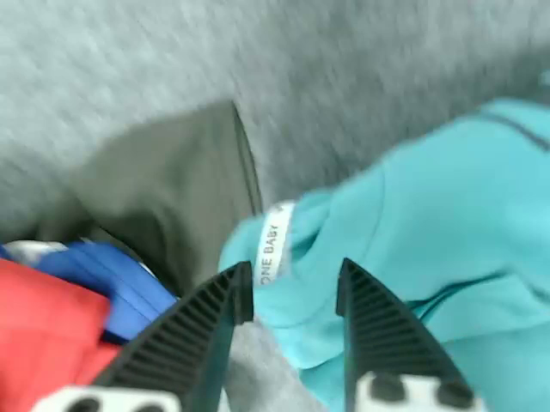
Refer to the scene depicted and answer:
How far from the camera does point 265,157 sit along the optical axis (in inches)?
8.79

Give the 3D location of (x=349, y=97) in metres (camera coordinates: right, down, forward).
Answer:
(0.042, -0.060, 0.214)

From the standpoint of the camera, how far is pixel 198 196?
22.2 centimetres

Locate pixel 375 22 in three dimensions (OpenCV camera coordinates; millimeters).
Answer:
(54, -97, 207)

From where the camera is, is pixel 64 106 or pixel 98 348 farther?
pixel 64 106

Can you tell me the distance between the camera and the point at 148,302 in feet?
0.64

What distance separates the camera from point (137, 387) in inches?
3.08

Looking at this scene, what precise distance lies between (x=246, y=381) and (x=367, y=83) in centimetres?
19.3

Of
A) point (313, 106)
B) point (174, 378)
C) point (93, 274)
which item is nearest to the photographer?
point (174, 378)

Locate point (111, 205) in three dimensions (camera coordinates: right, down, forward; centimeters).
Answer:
(-8.9, 0.0, 21.5)

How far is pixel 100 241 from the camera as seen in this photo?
0.21 meters

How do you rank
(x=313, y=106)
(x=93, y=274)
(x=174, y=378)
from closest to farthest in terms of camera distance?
(x=174, y=378), (x=93, y=274), (x=313, y=106)

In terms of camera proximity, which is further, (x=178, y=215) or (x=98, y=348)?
(x=178, y=215)

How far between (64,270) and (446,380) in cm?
17.1

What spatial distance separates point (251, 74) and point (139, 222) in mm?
104

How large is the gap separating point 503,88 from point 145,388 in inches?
8.58

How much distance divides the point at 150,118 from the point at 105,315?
111mm

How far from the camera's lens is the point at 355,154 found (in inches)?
8.59

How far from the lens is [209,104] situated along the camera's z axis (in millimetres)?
220

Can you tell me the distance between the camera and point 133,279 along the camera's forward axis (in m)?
0.19

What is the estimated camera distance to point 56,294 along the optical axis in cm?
16.9

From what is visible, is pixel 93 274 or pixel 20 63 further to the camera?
pixel 20 63

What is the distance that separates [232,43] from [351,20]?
0.07 meters
